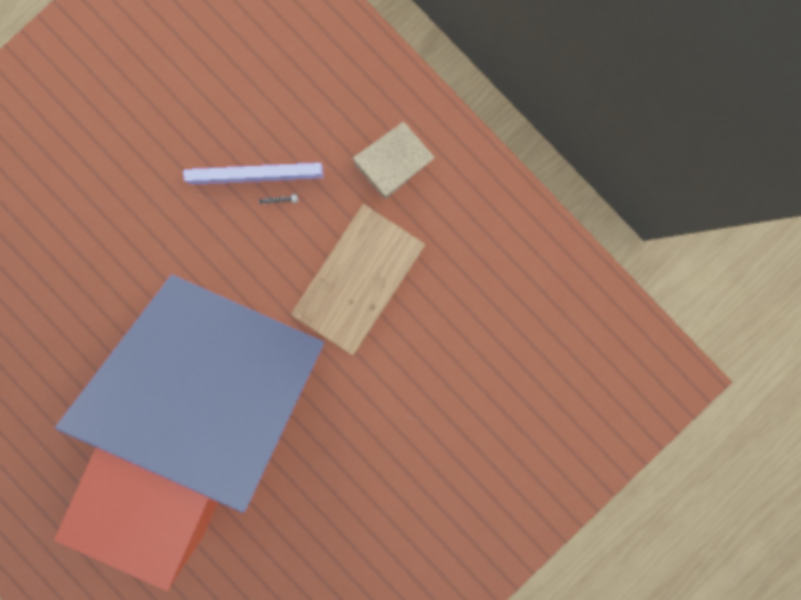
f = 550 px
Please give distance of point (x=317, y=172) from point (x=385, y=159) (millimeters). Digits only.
72
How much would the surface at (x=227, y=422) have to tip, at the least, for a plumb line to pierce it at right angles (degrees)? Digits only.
37
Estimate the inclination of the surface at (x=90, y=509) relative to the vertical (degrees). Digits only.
90
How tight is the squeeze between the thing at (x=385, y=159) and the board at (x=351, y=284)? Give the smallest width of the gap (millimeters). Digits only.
17
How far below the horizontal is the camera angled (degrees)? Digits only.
87
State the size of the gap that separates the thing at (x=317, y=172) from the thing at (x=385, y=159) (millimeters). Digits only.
34
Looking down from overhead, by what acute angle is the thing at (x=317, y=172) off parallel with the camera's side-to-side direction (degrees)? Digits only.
3
